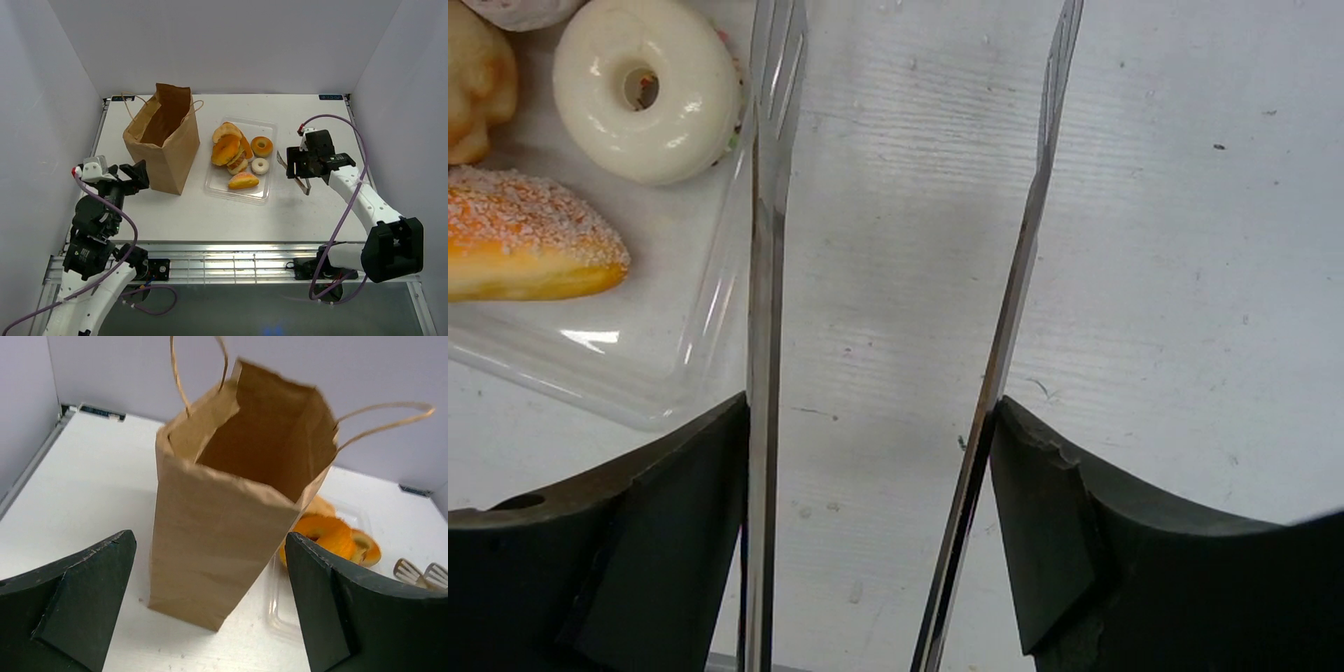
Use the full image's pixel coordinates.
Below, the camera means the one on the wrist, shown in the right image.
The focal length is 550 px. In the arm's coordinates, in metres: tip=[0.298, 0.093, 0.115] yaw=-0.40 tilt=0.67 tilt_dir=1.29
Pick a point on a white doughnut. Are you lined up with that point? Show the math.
White doughnut: pixel (644, 88)
Going straight down, the gripper lands at: (905, 329)
Offset right in the picture: about -0.099 m
Offset up in the picture: about 0.099 m
Picture right, in the arm's axes = (cos(yaw), sin(yaw)) = (cos(-0.40), sin(-0.40)) = (0.921, -0.389)
Picture up, in the arm's axes = (-sin(yaw), cos(yaw)) = (0.389, 0.921)
Move = offset right * picture right + offset up * picture up = -0.099 * (0.921, -0.389) + 0.099 * (0.389, 0.921) = (-0.053, 0.130) m
Target = tip + move = (0.298, 0.093) + (-0.053, 0.130) = (0.245, 0.223) m
Length of the move = sqrt((-0.053)^2 + 0.130^2) = 0.140 m
Lined up (within 0.02 m)? 0.140 >= 0.02, so no
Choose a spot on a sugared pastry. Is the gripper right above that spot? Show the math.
Sugared pastry: pixel (525, 251)
Going straight down, the gripper lands at: (905, 329)
Offset right in the picture: about -0.137 m
Offset up in the picture: about 0.037 m
Picture right, in the arm's axes = (cos(yaw), sin(yaw)) = (cos(-0.40), sin(-0.40)) = (0.921, -0.389)
Picture up, in the arm's axes = (-sin(yaw), cos(yaw)) = (0.389, 0.921)
Move = offset right * picture right + offset up * picture up = -0.137 * (0.921, -0.389) + 0.037 * (0.389, 0.921) = (-0.112, 0.087) m
Target = tip + move = (0.298, 0.093) + (-0.112, 0.087) = (0.186, 0.180) m
Length of the move = sqrt((-0.112)^2 + 0.087^2) = 0.142 m
Lined up (within 0.02 m)? 0.142 >= 0.02, so no
